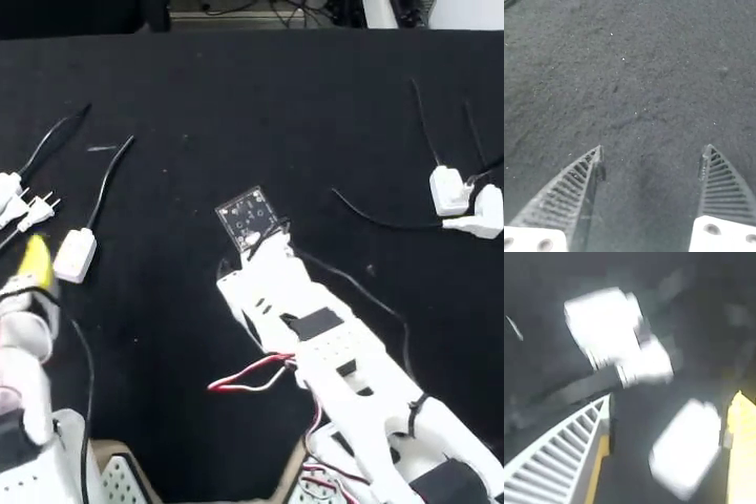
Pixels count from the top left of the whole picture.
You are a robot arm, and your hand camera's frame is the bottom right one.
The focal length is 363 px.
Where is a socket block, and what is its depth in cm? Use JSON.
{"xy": [605, 324], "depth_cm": 29.4}
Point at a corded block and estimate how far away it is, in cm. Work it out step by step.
Location: (685, 446)
Edges: (665, 429), (712, 464)
Apparent size = sqrt((712 - 665)^2 + (464 - 429)^2) = 59 px
Real size: about 3.8 cm
Distance from the camera = focal length * real size / apparent size = 363 * 3.8 / 59 = 23.4 cm
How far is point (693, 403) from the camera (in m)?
0.266
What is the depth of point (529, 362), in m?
0.270
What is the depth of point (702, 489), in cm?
23.0
